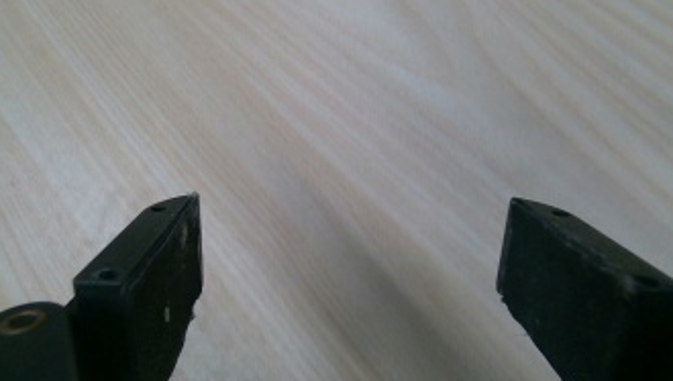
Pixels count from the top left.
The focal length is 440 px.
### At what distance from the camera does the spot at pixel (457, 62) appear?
6.2 inches

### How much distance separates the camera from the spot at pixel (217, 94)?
6.4 inches

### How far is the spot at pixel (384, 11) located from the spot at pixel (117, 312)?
5.5 inches

